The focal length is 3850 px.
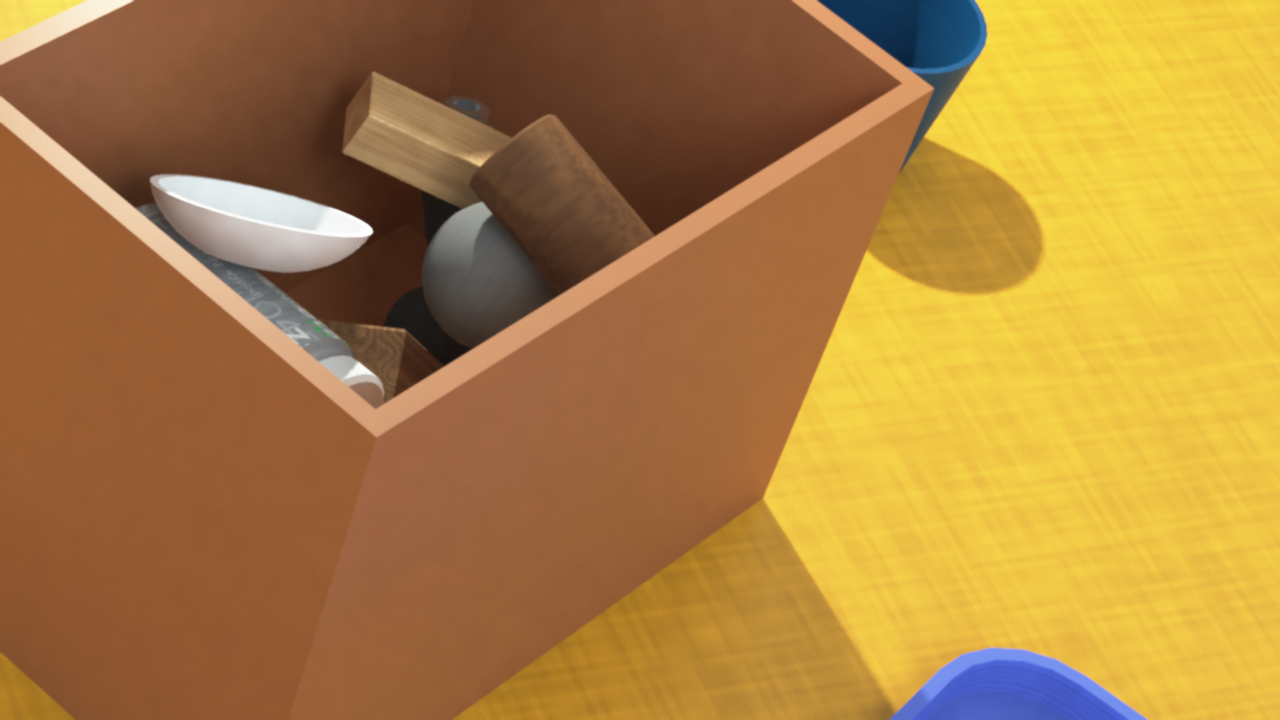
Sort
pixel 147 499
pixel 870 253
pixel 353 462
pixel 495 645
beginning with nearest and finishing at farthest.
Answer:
1. pixel 353 462
2. pixel 147 499
3. pixel 495 645
4. pixel 870 253

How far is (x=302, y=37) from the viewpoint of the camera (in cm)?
142.0

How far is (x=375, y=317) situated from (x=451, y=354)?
9.7 cm

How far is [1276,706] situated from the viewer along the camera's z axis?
5.024 ft

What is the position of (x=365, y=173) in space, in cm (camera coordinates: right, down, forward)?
(-10.9, -7.4, 153.3)

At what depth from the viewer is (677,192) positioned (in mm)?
1485

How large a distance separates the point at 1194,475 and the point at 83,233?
1.846ft

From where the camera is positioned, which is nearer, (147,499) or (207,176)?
(147,499)

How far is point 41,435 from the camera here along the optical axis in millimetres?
1306

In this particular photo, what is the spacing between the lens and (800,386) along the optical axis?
58.50 inches

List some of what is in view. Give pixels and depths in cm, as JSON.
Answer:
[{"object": "cylinder", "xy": [558, 204], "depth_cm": 136.9}, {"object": "ball", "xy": [479, 278], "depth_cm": 139.6}]

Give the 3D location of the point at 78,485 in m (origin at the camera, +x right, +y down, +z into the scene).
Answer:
(-0.190, 0.042, 1.305)

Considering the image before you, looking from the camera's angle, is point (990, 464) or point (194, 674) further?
point (990, 464)

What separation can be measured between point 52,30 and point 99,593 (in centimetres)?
19.4

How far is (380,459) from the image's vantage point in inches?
47.42

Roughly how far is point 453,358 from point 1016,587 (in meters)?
0.25

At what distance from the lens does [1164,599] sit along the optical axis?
5.111 ft

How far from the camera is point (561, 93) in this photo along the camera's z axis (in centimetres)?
150.3
